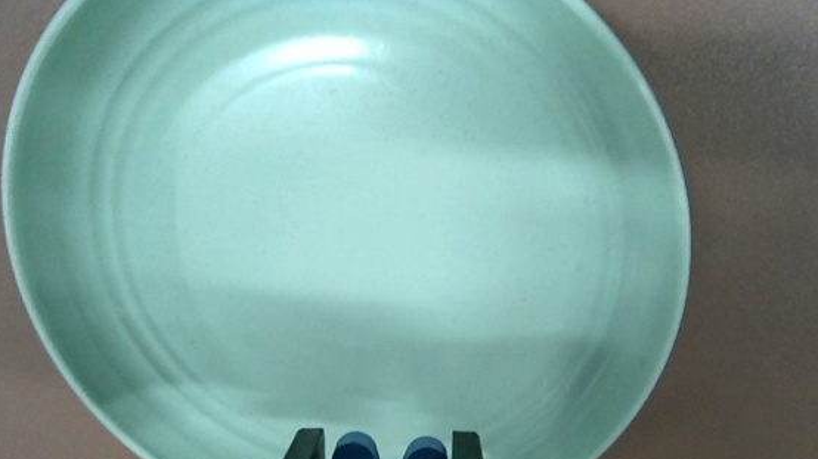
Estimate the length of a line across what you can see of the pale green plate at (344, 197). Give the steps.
Actual size ≈ 19.1 cm
Edges: (3, 202), (687, 199)
Apparent size = √((687 − 3)² + (202 − 199)²) = 684 px
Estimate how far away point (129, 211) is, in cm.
18.6
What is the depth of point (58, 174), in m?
0.172
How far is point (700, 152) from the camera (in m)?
0.170
